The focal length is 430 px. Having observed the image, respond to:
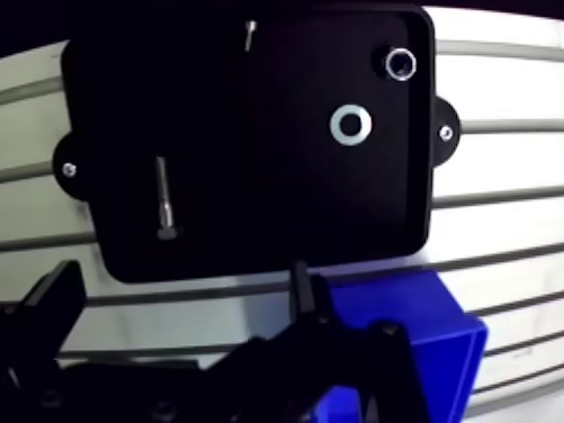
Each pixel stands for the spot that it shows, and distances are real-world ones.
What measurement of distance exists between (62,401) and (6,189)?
0.706 feet

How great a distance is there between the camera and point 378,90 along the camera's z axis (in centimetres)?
23.2

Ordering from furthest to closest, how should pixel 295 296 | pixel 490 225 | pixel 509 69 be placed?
1. pixel 490 225
2. pixel 509 69
3. pixel 295 296

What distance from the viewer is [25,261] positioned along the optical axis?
0.26m

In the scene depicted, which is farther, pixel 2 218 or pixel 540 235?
pixel 540 235

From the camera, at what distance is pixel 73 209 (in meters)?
0.25

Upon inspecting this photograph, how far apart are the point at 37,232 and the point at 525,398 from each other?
18.30 inches

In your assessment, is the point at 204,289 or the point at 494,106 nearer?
the point at 494,106

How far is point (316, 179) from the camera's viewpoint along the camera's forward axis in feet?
0.82

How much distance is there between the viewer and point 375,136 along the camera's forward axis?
0.795 ft

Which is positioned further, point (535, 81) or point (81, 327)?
point (81, 327)

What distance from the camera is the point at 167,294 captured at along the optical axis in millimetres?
283

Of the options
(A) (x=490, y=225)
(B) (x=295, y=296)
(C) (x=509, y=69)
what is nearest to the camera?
(B) (x=295, y=296)

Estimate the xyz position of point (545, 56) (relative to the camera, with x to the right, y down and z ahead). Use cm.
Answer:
(17.7, -10.4, 23.6)

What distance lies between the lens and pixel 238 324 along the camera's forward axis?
0.29 m

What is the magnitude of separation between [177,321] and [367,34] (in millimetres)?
222

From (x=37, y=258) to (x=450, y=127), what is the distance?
10.97 inches

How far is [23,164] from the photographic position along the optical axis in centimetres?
23.3

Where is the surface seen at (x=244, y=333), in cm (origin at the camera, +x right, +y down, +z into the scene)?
(-2.6, 8.7, 29.8)

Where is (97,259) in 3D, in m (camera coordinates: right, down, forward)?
(-0.121, 0.031, 0.265)

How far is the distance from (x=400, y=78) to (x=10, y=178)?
246 millimetres

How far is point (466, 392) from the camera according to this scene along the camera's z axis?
0.24m

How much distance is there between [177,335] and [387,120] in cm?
20.3
